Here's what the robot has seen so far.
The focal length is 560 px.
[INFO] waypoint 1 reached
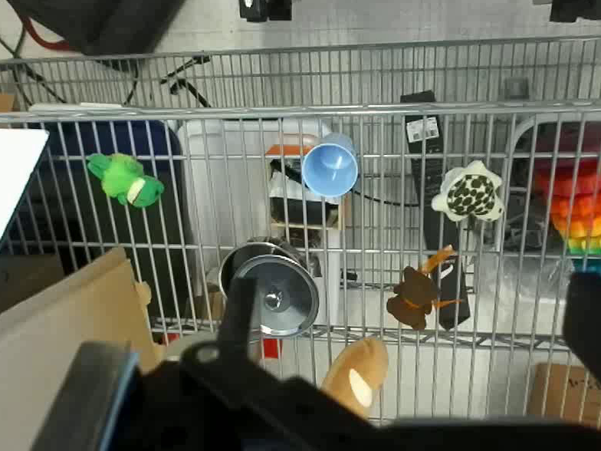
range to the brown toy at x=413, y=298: 569 mm
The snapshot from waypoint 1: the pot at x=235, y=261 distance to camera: 605 mm
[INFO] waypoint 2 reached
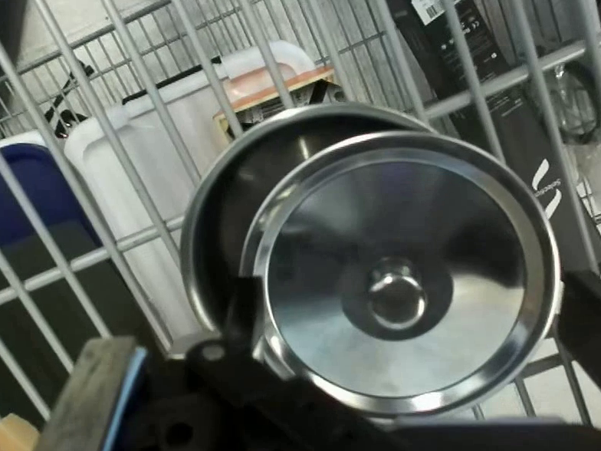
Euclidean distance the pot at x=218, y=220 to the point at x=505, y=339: 98 mm
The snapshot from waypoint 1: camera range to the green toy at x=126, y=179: 582 mm
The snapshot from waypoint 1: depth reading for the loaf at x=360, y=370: 582 mm
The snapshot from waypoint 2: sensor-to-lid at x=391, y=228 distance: 160 mm
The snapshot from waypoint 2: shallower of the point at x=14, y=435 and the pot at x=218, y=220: The pot at x=218, y=220
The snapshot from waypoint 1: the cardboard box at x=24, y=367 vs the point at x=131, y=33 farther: The point at x=131, y=33
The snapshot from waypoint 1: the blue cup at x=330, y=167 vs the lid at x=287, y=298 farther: The lid
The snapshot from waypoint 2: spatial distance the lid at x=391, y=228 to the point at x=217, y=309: 70 mm
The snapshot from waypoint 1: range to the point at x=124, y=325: 668 mm
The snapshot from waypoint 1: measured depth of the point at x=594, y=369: 144 mm
